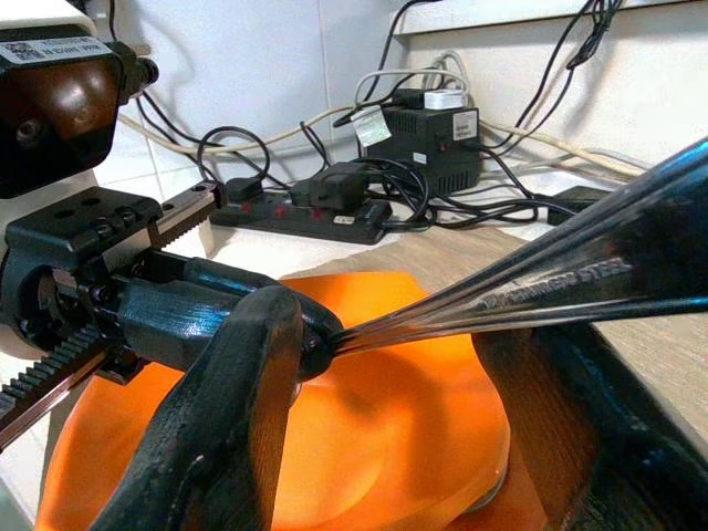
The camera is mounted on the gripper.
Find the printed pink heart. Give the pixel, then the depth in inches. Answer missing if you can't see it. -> missing
